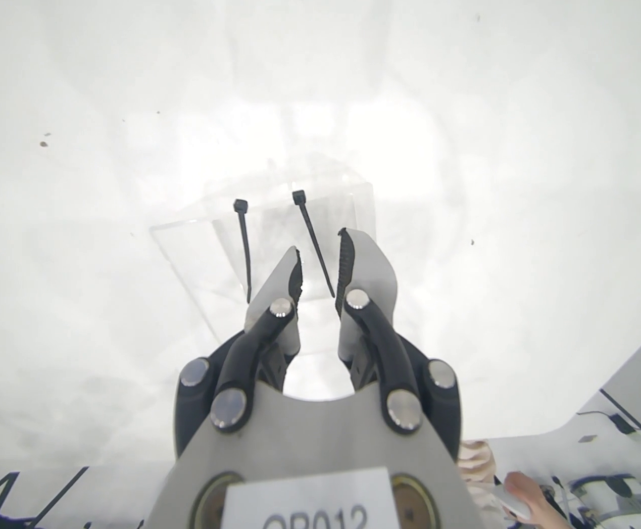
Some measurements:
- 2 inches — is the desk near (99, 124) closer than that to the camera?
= no
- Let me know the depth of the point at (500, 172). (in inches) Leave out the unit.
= 4.5
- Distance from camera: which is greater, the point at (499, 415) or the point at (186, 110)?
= point at (499, 415)
